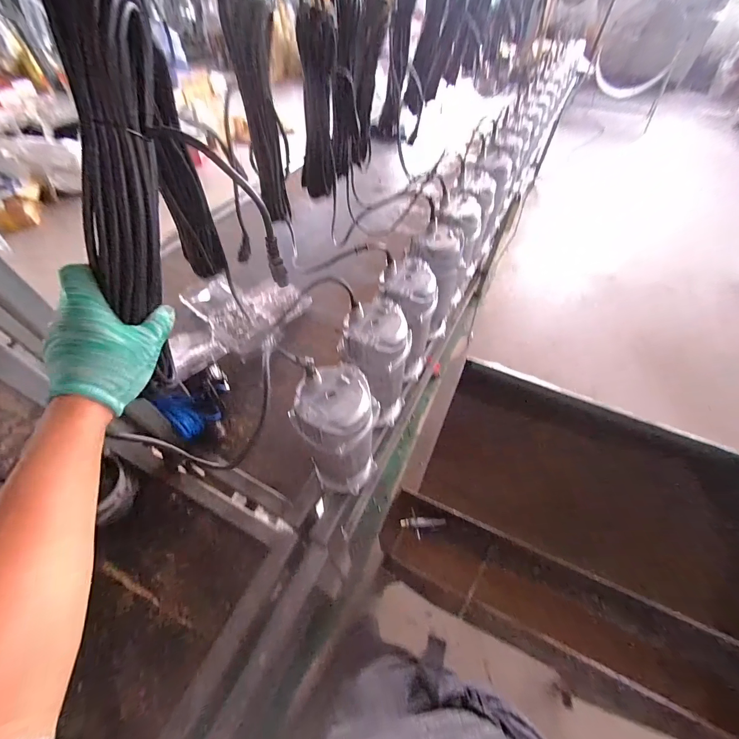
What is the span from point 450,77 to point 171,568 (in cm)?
192.2

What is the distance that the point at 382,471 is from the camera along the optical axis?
58.82 inches

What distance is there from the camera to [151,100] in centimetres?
28.4

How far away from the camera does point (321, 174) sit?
81.8 cm

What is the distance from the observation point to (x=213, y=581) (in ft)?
2.053

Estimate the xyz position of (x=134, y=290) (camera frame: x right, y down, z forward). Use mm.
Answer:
(-228, -77, 321)

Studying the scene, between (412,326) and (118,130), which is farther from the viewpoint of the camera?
(412,326)

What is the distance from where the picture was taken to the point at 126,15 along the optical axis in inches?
9.48

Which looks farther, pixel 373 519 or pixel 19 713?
pixel 373 519

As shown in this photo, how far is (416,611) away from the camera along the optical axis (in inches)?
46.56

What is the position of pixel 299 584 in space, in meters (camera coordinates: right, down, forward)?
(-0.132, 0.406, 0.625)

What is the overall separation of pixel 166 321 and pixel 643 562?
1.169 m

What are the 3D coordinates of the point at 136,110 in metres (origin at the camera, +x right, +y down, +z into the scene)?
(-0.191, -0.213, 0.271)

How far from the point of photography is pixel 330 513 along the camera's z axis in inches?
27.47

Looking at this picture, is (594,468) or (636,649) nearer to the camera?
(636,649)

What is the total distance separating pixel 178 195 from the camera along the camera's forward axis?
0.506m

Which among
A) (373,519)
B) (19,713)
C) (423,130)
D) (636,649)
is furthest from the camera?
(423,130)

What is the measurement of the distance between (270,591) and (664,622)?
0.699 meters

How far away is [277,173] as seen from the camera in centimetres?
65.6

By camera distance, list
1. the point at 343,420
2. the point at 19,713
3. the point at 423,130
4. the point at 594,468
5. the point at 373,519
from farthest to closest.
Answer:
the point at 423,130 > the point at 373,519 > the point at 594,468 > the point at 343,420 > the point at 19,713

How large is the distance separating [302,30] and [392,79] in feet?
1.421

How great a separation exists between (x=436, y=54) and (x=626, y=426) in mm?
1325

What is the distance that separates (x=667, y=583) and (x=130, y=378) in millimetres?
1186
